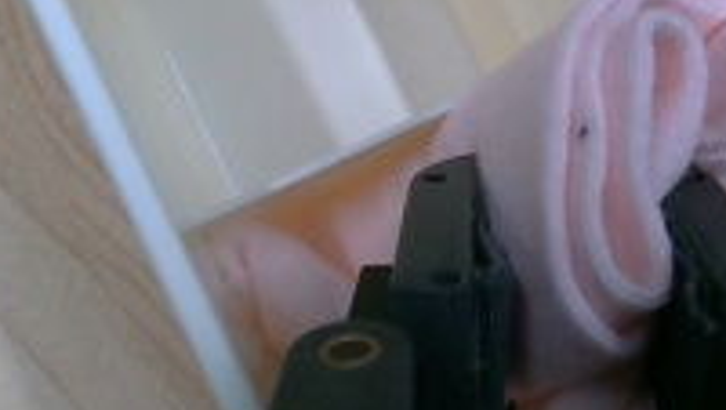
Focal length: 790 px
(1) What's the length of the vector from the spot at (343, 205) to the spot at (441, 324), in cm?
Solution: ~5.1 centimeters
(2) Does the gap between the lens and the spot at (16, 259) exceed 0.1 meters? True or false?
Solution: true
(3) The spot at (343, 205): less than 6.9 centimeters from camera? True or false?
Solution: false
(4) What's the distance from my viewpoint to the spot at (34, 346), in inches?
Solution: 5.8 inches, roughly.
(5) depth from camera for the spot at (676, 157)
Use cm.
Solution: Maybe 8.3 centimeters.
